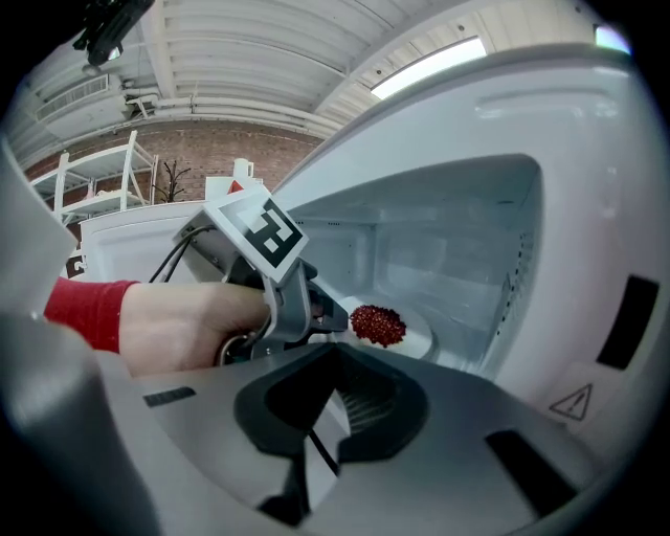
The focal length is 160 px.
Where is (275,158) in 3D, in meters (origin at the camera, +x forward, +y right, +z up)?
(1.732, -0.759, 1.370)

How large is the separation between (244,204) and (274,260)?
0.043 metres

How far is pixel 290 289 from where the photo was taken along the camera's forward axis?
0.311 feet

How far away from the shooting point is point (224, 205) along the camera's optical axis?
0.257 feet

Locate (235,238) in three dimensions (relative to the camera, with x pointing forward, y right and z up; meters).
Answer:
(0.076, -0.054, 0.014)

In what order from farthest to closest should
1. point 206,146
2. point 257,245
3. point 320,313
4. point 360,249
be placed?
point 206,146, point 360,249, point 320,313, point 257,245

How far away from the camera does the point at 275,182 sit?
5.926ft

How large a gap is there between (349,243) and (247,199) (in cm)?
24.6

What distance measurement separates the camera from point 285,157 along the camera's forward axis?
1787 millimetres

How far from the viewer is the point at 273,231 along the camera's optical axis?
0.102 meters

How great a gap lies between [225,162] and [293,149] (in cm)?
89.7

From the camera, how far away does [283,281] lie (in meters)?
0.091

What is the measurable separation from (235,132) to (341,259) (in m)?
2.296

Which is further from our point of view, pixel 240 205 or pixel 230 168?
pixel 230 168

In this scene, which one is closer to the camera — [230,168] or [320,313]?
[320,313]

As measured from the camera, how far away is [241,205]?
0.089 meters

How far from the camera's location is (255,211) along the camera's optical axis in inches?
3.79
